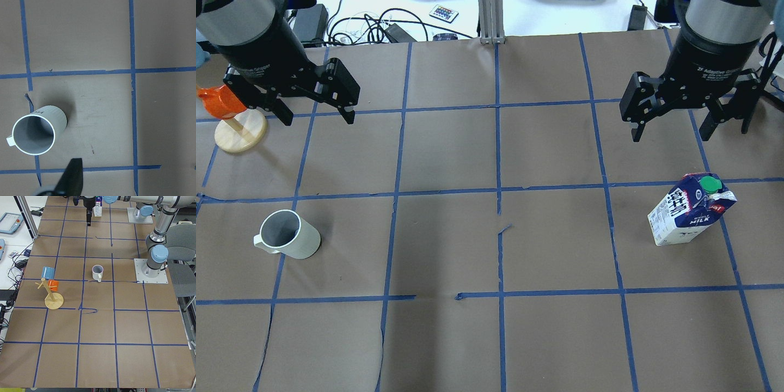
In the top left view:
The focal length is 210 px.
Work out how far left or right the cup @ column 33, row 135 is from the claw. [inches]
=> Left: 8.9in.
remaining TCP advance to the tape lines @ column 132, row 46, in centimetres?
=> 33.1cm.
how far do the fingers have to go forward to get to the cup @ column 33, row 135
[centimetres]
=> 29.8cm.
